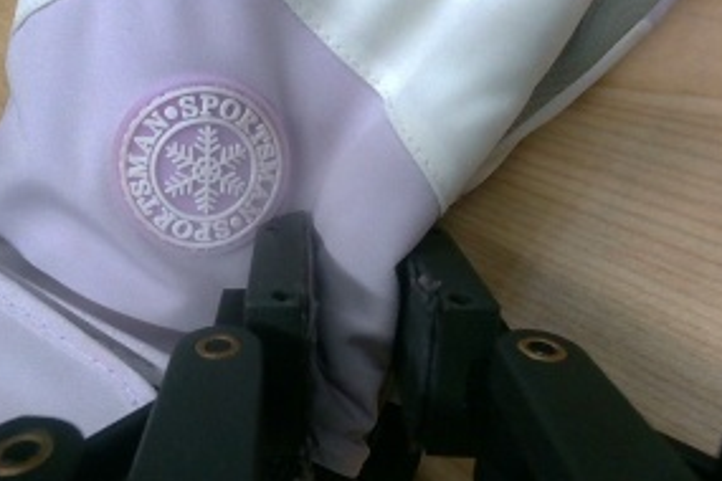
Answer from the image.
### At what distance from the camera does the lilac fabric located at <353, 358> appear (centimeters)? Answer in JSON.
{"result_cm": 9.3}

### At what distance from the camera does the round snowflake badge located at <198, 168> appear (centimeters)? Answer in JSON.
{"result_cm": 9.1}

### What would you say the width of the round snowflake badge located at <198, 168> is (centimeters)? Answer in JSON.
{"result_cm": 2.6}

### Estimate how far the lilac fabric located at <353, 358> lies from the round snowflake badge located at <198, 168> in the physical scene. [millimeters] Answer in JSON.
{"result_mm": 41}

